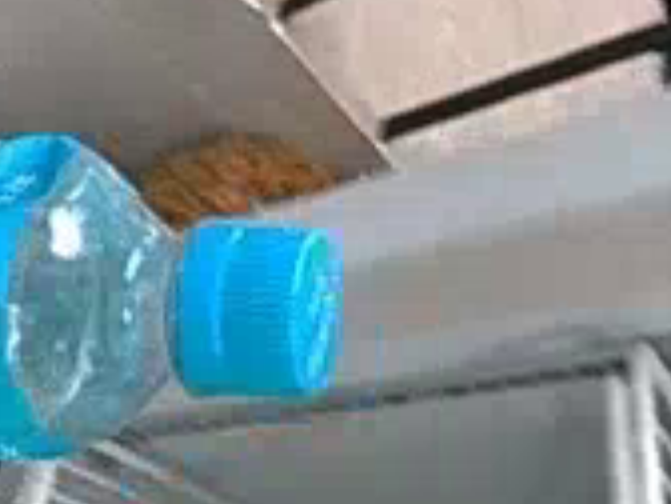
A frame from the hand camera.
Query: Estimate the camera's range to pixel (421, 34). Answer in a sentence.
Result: Relative to the camera, pixel (421, 34) sits at a depth of 5.4 ft.
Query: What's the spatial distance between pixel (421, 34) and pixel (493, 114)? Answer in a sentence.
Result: The straight-line distance between pixel (421, 34) and pixel (493, 114) is 0.9 ft.
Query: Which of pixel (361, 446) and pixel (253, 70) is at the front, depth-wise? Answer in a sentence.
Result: Checking pixel (361, 446) against pixel (253, 70), the one with less depth is pixel (361, 446).
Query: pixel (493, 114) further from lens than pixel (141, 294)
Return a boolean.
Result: true
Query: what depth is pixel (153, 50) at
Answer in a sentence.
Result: In this image, the depth of pixel (153, 50) is roughly 4.1 ft.
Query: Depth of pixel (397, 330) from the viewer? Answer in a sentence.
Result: In this image, the depth of pixel (397, 330) is roughly 1.1 ft.
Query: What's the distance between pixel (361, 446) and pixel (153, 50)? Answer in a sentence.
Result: The distance from pixel (361, 446) to pixel (153, 50) is 3.1 ft.
